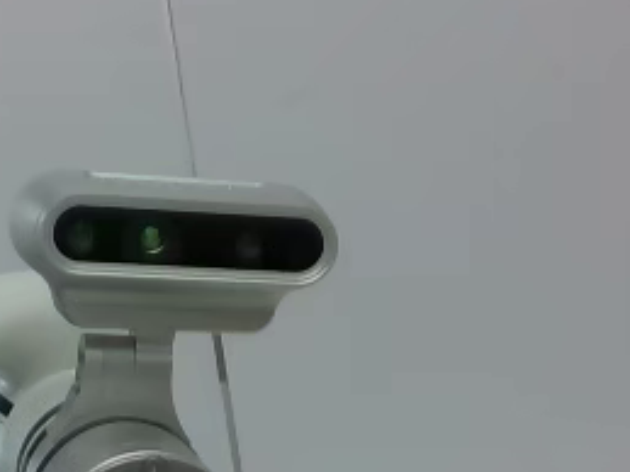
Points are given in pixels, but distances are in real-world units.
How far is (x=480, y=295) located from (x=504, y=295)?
1.5 centimetres

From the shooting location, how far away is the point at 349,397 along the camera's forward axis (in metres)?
0.874

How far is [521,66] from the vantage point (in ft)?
2.905

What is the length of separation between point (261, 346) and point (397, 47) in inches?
7.47

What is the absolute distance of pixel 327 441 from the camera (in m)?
0.872

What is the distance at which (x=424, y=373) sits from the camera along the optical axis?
0.882 metres

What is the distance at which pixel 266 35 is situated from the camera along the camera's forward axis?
0.857m

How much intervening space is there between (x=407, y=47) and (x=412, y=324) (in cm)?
16.1

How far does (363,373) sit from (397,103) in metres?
0.159

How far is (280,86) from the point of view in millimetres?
860

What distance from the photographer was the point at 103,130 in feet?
2.762

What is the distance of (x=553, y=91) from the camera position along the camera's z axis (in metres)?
0.889

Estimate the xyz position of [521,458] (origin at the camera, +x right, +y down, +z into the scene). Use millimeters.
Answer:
(124, 134, 894)

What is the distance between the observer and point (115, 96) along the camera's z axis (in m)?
0.843

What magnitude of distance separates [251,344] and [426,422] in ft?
0.380

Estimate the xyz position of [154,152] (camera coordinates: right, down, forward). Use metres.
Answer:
(-0.092, -0.048, 0.848)

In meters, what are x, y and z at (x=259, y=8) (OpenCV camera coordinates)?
(-0.033, -0.129, 0.856)

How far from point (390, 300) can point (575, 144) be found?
0.463ft
